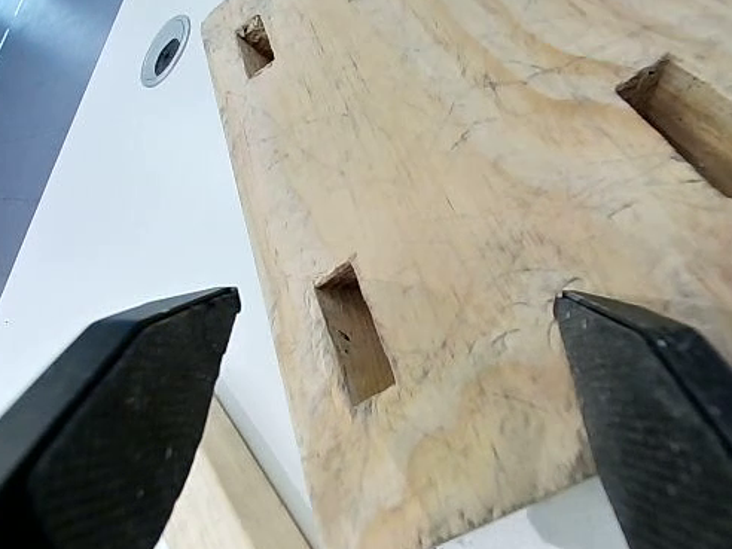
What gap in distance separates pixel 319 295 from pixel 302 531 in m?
0.080

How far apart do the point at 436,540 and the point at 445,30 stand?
0.134m

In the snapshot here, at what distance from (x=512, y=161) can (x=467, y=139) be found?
0.015 meters

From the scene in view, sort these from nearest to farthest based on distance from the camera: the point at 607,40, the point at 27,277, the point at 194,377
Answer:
1. the point at 194,377
2. the point at 607,40
3. the point at 27,277

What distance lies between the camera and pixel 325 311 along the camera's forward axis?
0.124 metres

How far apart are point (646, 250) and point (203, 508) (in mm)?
148

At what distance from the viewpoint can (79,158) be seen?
358mm

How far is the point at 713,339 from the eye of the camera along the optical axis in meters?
0.079

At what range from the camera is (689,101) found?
3.95 inches

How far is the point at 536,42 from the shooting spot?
4.58 inches

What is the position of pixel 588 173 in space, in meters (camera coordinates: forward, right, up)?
(0.099, 0.051, 0.023)

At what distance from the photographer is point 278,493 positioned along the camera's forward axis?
0.158 metres

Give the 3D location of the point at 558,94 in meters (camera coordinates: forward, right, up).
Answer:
(0.109, 0.048, 0.045)

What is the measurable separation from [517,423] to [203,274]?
0.172 metres

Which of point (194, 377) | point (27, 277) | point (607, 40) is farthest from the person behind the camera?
point (27, 277)

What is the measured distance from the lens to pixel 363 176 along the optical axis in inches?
5.16

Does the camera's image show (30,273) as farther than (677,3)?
Yes

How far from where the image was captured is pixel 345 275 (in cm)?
12.6

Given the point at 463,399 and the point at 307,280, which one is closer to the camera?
the point at 463,399

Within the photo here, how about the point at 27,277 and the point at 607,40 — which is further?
the point at 27,277

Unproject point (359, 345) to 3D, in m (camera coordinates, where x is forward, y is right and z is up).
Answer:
(0.121, -0.002, -0.019)

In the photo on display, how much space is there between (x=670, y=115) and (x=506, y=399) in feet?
0.270

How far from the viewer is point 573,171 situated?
0.332 ft
